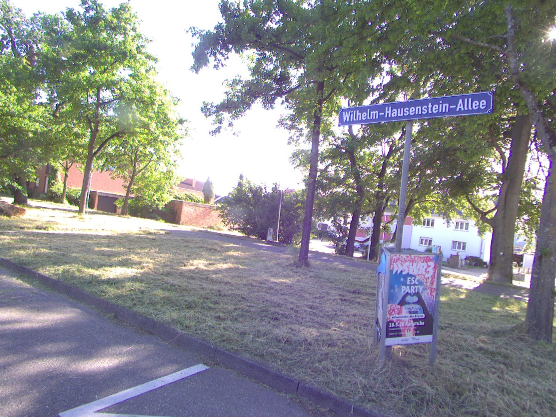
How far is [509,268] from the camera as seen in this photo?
14.0 meters

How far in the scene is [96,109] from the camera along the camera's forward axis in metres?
16.7

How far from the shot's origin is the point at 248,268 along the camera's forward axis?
8926mm

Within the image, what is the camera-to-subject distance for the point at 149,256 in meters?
8.58

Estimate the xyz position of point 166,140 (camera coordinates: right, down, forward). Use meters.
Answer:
(-6.29, -3.68, 19.39)

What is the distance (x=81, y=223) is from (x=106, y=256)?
9222 mm

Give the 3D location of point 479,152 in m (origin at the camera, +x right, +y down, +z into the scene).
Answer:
(4.32, -1.16, 7.43)

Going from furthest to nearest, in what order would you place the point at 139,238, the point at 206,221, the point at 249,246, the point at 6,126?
1. the point at 206,221
2. the point at 6,126
3. the point at 249,246
4. the point at 139,238

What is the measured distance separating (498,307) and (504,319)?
254 cm

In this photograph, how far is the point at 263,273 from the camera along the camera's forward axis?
8108 millimetres

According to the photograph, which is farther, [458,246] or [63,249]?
[458,246]

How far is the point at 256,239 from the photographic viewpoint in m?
22.6

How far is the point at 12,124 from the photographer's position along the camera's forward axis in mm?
18077

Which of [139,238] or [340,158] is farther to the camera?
[340,158]

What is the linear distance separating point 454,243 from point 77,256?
1929 inches

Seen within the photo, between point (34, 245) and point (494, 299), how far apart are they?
1202 cm

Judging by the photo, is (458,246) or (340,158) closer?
(340,158)

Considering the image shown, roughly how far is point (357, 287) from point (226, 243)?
352 inches

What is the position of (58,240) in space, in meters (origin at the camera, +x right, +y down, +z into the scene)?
(-6.16, 0.88, 9.56)

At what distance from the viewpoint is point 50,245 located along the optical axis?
336 inches

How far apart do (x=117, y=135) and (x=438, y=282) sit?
1866 cm

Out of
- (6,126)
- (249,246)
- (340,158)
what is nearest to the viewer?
(249,246)

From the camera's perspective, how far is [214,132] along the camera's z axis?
11.4 meters
